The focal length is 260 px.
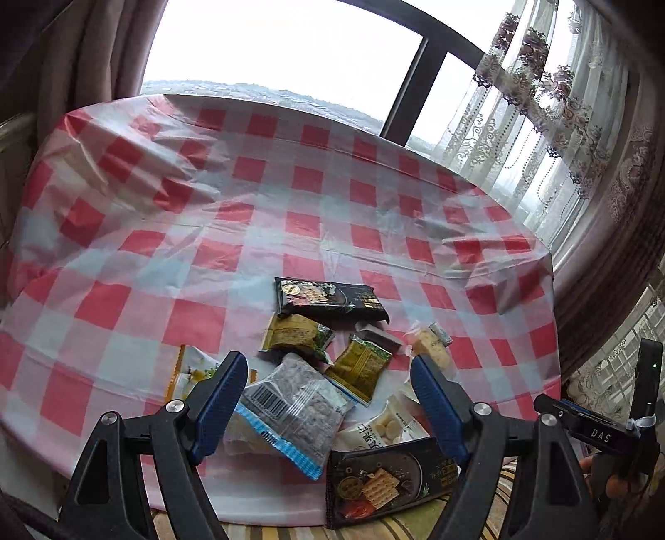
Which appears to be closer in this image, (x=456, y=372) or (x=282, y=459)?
(x=282, y=459)

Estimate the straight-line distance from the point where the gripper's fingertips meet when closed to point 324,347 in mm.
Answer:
122

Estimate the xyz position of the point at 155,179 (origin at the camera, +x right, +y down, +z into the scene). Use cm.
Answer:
(-26.6, -16.6, 30.5)

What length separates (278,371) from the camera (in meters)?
0.180

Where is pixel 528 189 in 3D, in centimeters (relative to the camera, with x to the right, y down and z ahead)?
(69.1, -33.7, 63.6)

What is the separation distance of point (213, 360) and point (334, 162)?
0.439 m

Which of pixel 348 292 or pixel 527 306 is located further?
pixel 527 306

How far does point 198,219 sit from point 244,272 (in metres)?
0.133

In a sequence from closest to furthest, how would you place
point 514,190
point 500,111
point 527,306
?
point 527,306, point 500,111, point 514,190

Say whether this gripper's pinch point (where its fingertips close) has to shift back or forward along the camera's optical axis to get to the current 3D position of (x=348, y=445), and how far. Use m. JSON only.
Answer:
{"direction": "forward", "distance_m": 0.049}

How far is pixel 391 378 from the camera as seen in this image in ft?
0.828

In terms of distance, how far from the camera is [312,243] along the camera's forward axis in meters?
0.382

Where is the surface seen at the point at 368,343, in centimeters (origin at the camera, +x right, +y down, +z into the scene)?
(4.3, 5.9, 26.2)

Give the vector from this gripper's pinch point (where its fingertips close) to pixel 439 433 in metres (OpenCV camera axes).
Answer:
(0.039, 0.016, -0.057)

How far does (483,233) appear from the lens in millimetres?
470

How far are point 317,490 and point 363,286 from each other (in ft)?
0.792

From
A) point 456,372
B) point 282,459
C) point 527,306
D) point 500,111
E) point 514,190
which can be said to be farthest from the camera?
point 514,190

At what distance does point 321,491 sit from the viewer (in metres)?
0.151

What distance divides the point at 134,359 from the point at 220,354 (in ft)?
0.274

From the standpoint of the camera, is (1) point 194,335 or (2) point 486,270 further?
(2) point 486,270

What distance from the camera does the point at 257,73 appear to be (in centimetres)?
52.2

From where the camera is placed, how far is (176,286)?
0.798ft

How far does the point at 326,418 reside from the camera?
166 millimetres

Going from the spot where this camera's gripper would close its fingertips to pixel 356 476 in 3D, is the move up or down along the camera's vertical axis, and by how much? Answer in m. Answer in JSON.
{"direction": "down", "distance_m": 0.098}

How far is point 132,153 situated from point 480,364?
0.592 metres

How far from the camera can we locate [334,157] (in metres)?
0.475

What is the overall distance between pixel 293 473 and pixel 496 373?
315 millimetres
